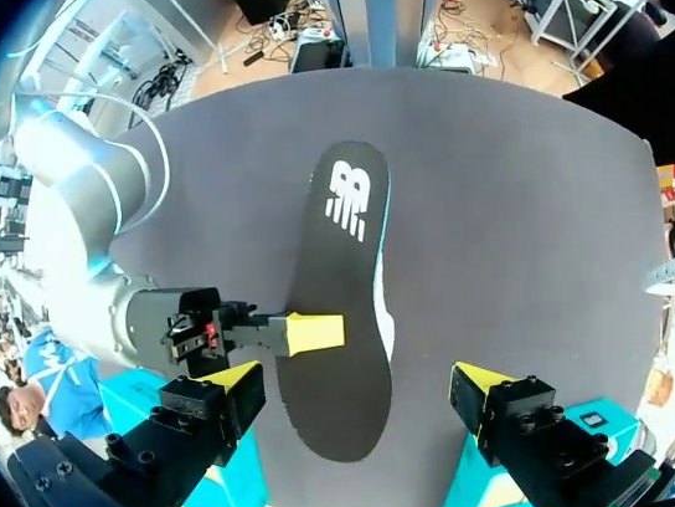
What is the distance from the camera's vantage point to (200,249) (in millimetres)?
449

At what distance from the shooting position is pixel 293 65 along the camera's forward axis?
87.5 centimetres

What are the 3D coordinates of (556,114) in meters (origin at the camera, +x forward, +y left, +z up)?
(0.330, -0.427, 0.289)

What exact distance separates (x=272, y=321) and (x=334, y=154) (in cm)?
12.9

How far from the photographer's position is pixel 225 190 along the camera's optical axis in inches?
17.43

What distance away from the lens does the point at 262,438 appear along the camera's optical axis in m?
0.414

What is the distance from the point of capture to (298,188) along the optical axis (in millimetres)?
416

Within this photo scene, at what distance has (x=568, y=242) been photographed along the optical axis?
32.5 centimetres

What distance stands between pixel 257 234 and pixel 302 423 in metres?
0.316

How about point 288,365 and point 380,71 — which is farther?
point 380,71

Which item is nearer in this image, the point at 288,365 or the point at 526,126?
the point at 288,365

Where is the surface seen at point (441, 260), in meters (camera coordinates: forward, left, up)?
(0.370, -0.154, -0.009)

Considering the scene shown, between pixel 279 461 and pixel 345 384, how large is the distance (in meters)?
0.421

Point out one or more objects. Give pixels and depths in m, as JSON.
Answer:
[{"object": "insole", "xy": [341, 286], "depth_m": 0.183}]

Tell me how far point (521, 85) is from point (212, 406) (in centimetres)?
179.5

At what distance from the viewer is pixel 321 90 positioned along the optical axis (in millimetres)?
417

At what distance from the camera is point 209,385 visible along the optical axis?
2.96 inches

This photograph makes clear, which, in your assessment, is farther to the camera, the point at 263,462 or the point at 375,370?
the point at 263,462
